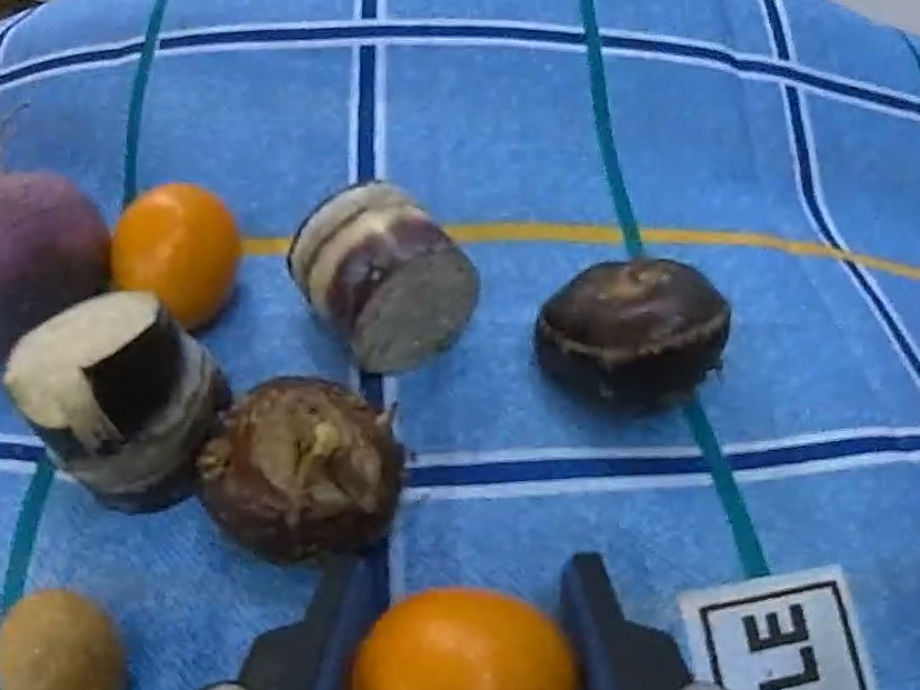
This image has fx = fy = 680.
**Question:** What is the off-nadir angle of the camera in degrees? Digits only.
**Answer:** 45

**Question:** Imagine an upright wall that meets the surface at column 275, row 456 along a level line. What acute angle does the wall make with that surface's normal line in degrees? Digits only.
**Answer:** 15

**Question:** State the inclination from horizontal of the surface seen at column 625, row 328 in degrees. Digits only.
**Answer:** 19

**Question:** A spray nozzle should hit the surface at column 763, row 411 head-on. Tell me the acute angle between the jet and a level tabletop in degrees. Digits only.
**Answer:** 90

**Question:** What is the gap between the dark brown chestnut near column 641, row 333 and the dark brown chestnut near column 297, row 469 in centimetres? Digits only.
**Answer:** 4.1

